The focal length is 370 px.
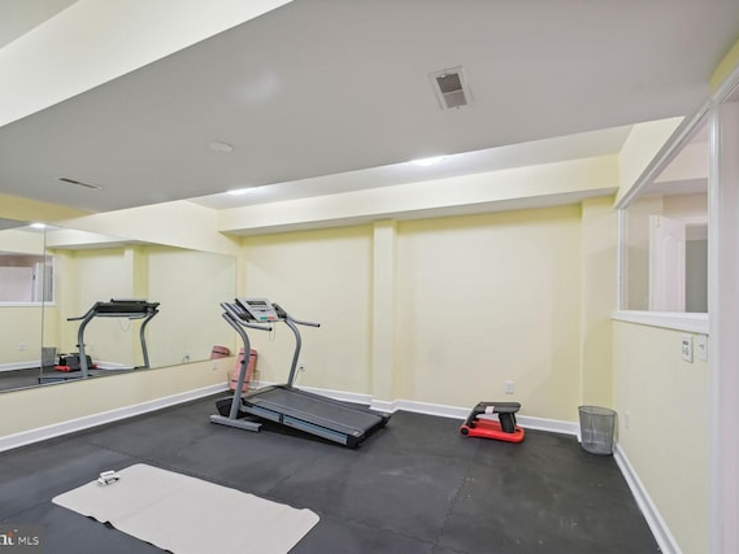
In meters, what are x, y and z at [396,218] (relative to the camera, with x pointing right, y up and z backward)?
(0.33, 0.72, -4.53)

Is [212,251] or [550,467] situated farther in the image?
[212,251]

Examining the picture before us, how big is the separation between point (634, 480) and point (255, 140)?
11.4ft

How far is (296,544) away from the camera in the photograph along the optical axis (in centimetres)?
205

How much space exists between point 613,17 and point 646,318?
2.03m

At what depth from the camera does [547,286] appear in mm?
3911

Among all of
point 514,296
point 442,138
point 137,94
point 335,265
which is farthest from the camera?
point 335,265

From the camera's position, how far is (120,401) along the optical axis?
423 cm

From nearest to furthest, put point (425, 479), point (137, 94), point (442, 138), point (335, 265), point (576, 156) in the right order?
1. point (137, 94)
2. point (442, 138)
3. point (425, 479)
4. point (576, 156)
5. point (335, 265)

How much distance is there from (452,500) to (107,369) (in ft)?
13.2

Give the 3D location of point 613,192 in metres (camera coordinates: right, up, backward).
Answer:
(2.29, 0.79, -3.45)

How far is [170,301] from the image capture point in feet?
16.5

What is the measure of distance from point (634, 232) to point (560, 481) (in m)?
2.18

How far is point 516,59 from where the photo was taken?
4.89 ft

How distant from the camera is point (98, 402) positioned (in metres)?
4.02

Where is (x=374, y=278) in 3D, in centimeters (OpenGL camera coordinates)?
(6, -2, -460)

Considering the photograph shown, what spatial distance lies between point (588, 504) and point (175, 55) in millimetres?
3428

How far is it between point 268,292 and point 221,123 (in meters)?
3.73

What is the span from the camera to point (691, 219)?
2218 mm

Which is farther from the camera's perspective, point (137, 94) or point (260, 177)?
point (260, 177)

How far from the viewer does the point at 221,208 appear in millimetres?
5363

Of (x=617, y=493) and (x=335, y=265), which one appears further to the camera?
(x=335, y=265)

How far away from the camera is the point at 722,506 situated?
1419 millimetres
